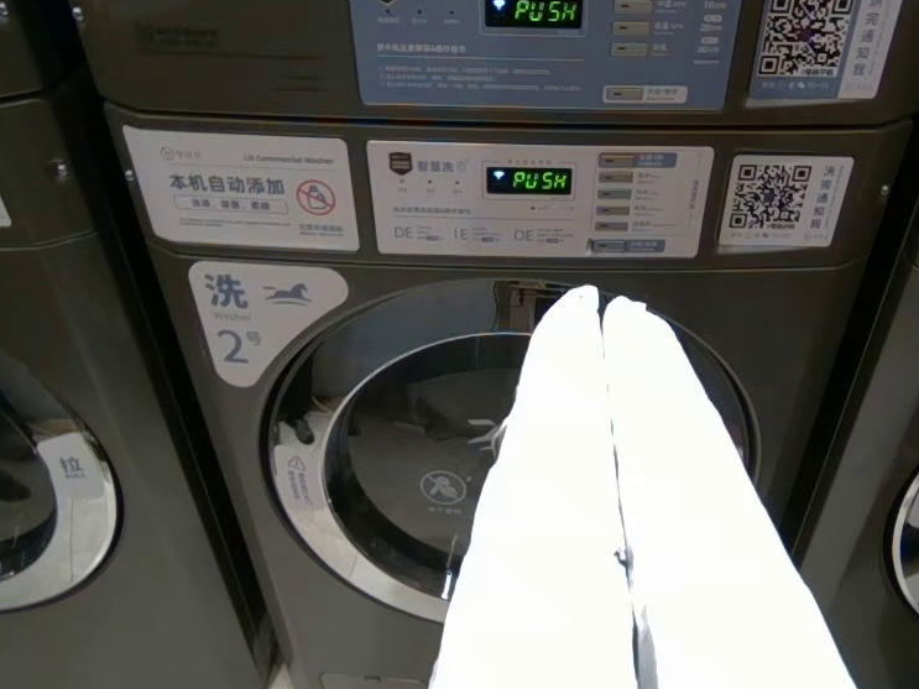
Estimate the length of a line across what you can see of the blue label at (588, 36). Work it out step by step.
Actual size ≈ 28.0 cm
Edge pixels: (354, 32), (733, 40)
Apparent size = sqrt((733 - 354)^2 + (40 - 32)^2) = 379 px
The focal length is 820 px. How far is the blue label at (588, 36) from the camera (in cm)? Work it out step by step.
Distance = focal length * actual size / apparent size = 820 * 28.0 / 379 = 60.6 cm
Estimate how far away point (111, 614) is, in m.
1.106
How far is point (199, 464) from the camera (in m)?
0.997
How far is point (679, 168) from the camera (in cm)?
66.6
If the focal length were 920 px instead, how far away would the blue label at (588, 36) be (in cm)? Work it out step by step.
Distance = focal length * actual size / apparent size = 920 * 28.0 / 379 = 68.0 cm
